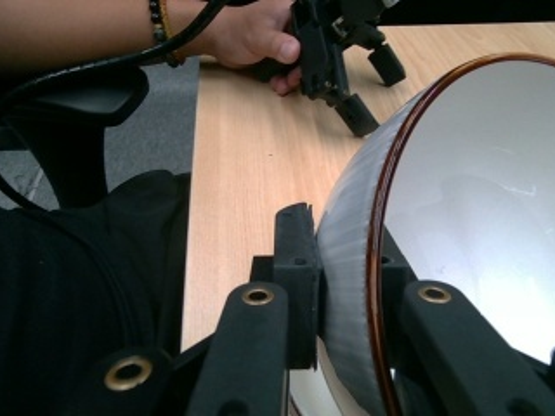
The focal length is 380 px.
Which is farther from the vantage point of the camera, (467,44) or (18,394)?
(467,44)

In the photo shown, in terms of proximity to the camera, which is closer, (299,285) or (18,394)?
(299,285)

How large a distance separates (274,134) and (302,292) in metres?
0.279

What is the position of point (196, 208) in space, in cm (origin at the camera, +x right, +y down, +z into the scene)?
(-6.1, 0.1, 29.1)

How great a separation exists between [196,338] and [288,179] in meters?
0.144

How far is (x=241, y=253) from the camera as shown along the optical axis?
0.871 ft

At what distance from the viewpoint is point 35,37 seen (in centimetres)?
35.1

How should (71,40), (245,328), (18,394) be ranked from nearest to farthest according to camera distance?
(245,328), (18,394), (71,40)

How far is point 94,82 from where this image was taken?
1.248ft

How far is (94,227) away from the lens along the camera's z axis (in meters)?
0.332

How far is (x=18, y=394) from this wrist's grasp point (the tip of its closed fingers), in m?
0.206

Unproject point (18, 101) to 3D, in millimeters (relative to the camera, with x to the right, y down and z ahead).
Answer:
(-242, -100, 361)

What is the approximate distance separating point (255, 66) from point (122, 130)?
115.0cm

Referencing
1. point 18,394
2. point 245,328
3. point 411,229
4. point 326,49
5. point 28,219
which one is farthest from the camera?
point 28,219

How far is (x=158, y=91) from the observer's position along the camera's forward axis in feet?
5.126

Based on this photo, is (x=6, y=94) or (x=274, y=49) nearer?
(x=274, y=49)

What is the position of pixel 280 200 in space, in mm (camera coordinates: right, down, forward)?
(2, -6, 296)

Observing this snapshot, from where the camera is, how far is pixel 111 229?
330 millimetres

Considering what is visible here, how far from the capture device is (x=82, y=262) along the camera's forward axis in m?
0.288

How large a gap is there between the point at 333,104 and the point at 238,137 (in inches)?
3.53

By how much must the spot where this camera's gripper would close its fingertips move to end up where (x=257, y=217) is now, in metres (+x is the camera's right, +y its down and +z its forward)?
(-0.029, 0.001, 0.174)

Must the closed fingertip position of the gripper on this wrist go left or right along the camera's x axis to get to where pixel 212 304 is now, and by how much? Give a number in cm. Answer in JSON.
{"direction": "left", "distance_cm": 5.5}

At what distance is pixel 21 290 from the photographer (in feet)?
0.771

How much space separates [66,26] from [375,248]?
0.389 m

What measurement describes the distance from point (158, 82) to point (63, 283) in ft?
4.943

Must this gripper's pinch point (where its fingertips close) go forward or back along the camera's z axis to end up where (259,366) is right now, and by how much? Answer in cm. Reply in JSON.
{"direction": "back", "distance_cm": 5.7}

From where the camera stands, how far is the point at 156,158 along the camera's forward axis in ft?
4.307
